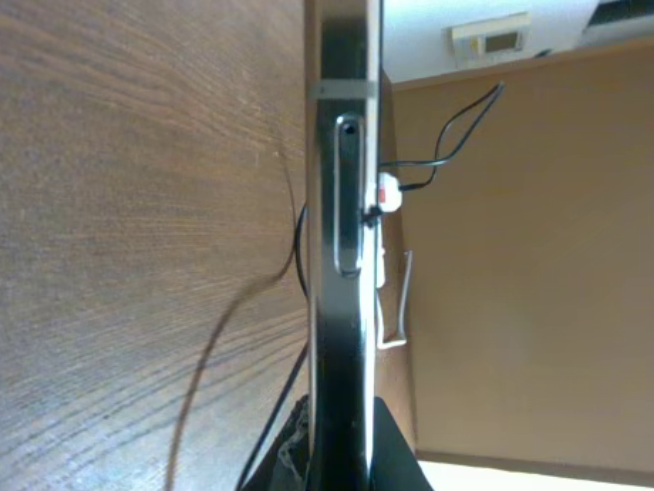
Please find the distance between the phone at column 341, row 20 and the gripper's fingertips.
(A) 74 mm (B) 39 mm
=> A
